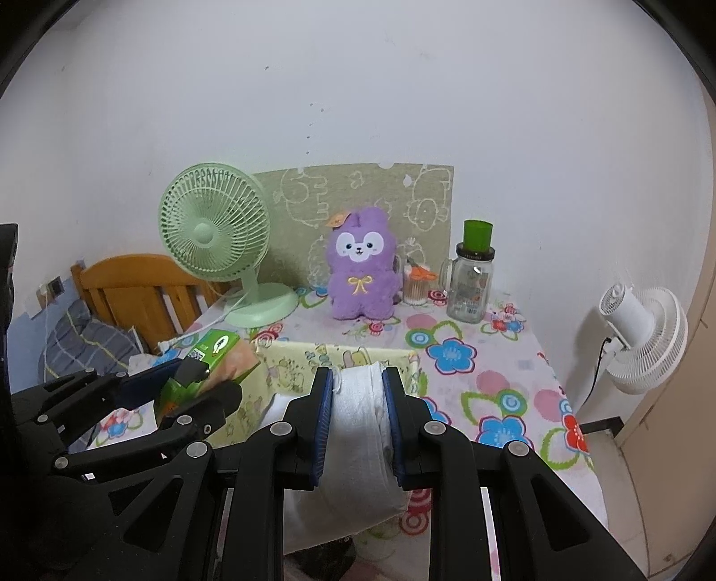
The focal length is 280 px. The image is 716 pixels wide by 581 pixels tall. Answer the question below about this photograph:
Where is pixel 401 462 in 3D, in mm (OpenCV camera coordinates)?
(12, 43, 66)

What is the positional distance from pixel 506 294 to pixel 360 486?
0.61 metres

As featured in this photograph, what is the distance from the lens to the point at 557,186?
45.1cm

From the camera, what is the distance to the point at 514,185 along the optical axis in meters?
0.47

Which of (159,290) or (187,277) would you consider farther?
(159,290)

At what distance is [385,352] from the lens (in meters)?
0.29

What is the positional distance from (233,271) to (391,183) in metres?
0.35

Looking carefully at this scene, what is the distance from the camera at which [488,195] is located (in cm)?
50.0

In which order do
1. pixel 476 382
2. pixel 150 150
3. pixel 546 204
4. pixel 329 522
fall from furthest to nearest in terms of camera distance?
pixel 150 150, pixel 546 204, pixel 476 382, pixel 329 522

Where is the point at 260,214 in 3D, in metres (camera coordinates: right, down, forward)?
(-0.152, -0.145, 0.401)

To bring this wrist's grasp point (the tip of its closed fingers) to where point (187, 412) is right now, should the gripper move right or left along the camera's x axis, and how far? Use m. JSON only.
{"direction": "left", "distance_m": 0.076}

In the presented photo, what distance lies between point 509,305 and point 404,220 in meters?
0.30

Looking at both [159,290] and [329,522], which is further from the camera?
[159,290]

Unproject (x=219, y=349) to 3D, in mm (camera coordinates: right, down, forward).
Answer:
(-72, 23, 130)

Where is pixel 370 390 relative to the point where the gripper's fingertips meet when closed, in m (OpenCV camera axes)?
(0.004, -0.004, -0.026)

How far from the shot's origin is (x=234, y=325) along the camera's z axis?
52.7 centimetres

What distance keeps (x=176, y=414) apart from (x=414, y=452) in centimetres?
9.8

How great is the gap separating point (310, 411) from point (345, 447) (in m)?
0.02

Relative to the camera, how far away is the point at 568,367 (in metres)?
0.67

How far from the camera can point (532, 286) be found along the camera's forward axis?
0.57 meters

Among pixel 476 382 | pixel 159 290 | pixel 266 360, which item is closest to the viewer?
pixel 266 360

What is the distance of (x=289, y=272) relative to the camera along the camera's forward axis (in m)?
0.66

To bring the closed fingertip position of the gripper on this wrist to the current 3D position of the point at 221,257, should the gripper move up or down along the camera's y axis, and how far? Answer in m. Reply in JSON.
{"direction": "up", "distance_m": 0.116}

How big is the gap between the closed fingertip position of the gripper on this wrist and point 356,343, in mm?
335

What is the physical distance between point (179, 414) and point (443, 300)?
1.810 feet

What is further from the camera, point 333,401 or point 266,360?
point 266,360

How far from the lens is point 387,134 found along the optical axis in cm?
47.2
